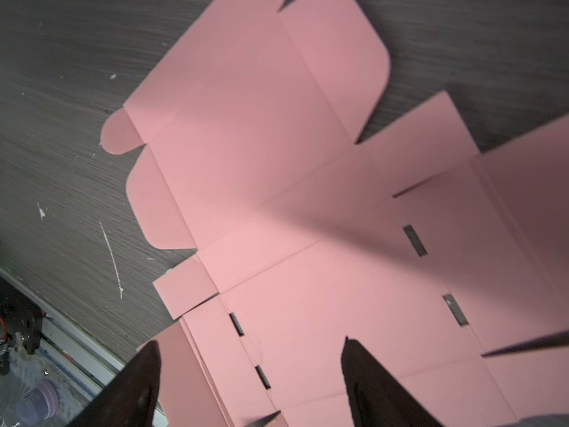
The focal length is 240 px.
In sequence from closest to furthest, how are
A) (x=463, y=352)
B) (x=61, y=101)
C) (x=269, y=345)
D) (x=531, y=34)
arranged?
(x=531, y=34), (x=463, y=352), (x=269, y=345), (x=61, y=101)

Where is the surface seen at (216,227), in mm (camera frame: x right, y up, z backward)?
(-57, -11, -191)

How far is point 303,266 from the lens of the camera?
0.178 m

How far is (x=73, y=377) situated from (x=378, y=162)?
39.1 centimetres

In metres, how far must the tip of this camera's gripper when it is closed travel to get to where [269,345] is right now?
0.109

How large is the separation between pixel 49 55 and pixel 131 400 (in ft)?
1.069

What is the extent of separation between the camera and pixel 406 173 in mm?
158

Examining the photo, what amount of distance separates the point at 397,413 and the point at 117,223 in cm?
25.1

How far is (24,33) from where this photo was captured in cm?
22.3

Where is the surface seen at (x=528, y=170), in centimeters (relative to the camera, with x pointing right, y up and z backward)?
(12.8, 2.1, -14.6)

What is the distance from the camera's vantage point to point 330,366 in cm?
18.0

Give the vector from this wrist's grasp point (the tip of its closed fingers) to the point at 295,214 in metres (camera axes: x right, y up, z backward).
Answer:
(0.021, 0.050, -0.083)

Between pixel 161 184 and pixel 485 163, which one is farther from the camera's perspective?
pixel 161 184

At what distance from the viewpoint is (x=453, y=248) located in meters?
0.157

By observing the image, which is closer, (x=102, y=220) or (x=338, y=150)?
(x=338, y=150)

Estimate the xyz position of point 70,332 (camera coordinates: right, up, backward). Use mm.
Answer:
(-256, -133, -253)

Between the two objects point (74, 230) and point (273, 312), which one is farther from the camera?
point (74, 230)

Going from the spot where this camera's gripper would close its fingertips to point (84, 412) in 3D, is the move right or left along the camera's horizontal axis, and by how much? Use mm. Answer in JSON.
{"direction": "left", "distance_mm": 39}

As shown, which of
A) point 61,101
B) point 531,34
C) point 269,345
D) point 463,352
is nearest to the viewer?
point 531,34

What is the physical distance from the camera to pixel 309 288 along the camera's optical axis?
17.9cm

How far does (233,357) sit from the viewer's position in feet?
0.648

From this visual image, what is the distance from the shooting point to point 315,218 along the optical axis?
173 millimetres

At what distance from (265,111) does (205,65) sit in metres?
0.061

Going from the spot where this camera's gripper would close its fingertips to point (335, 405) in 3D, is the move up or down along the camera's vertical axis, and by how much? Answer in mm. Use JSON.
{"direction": "down", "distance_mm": 81}

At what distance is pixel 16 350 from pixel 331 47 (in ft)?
1.579

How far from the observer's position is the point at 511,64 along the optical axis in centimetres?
14.3

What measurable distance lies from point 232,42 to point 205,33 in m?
0.025
